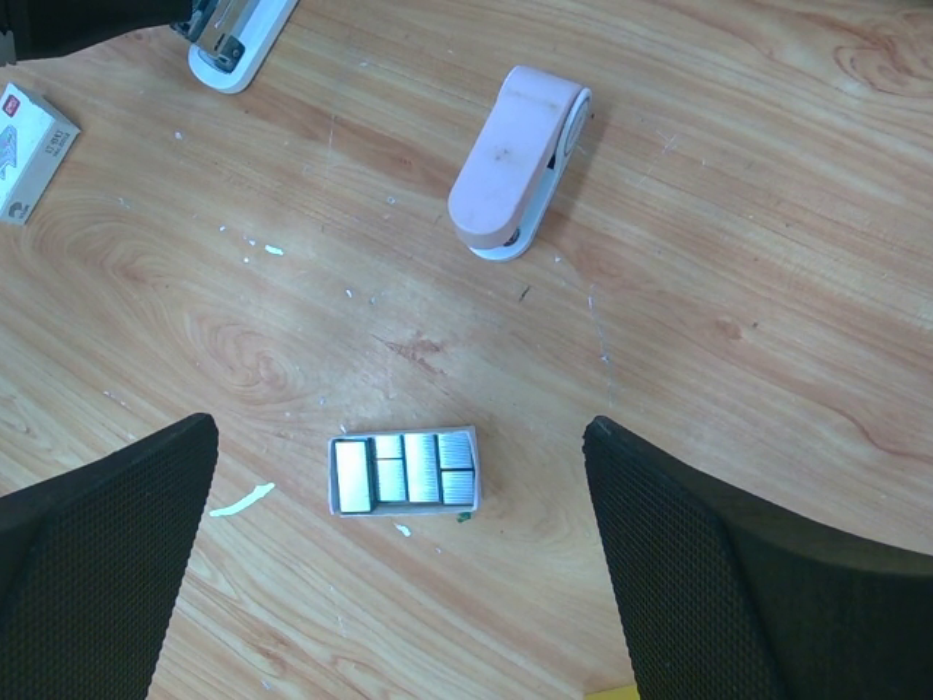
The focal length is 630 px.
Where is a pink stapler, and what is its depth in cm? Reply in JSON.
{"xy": [508, 181], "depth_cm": 19.7}
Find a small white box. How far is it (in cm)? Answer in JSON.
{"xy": [26, 137], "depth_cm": 27.4}
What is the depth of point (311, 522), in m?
0.257
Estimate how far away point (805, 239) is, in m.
0.210
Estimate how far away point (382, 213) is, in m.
0.249
